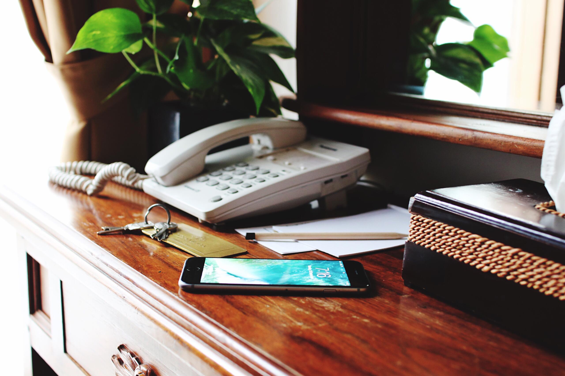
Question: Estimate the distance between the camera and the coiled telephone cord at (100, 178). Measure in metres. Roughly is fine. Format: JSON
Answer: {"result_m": 0.71}

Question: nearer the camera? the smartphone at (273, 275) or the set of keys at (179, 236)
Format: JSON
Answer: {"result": "smartphone"}

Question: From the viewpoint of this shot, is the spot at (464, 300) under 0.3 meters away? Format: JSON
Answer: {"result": false}

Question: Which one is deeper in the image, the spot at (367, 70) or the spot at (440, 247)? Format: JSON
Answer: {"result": "spot at (367, 70)"}

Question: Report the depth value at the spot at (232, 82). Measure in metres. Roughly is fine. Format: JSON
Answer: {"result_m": 0.81}

